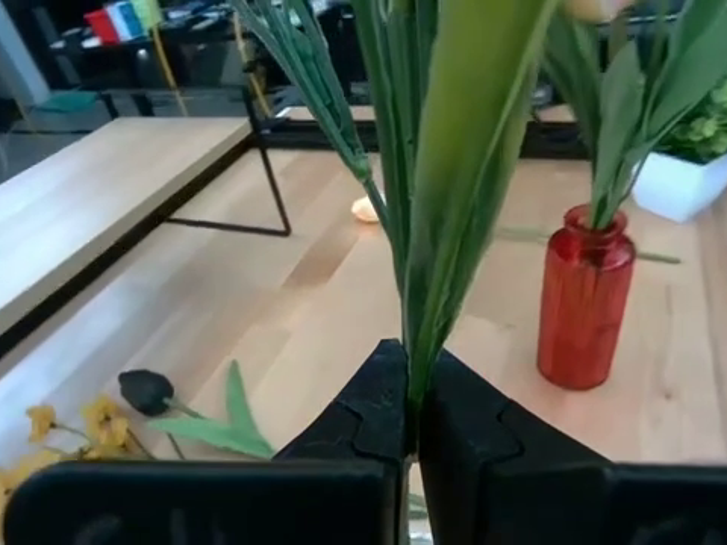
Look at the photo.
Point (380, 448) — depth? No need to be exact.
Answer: 0.06 m.
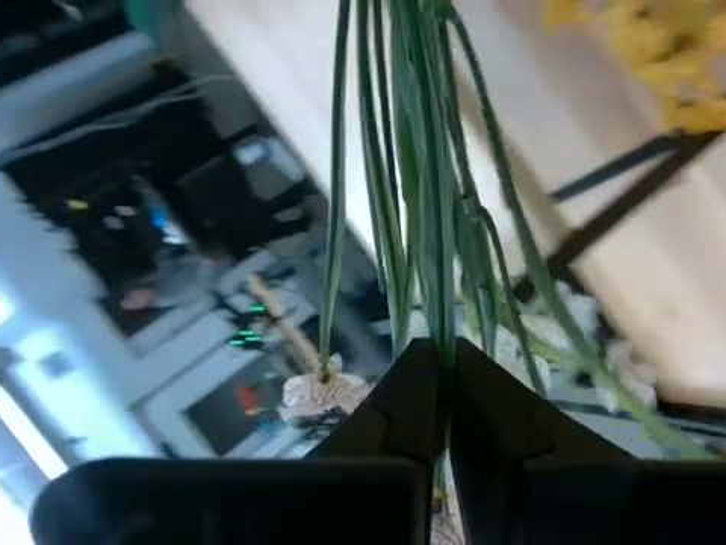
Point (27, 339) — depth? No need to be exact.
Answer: 3.34 m.
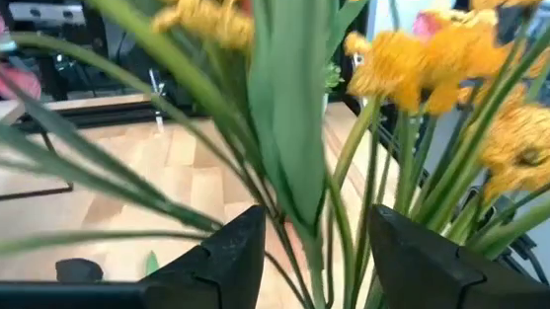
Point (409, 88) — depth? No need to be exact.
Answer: 0.09 m.
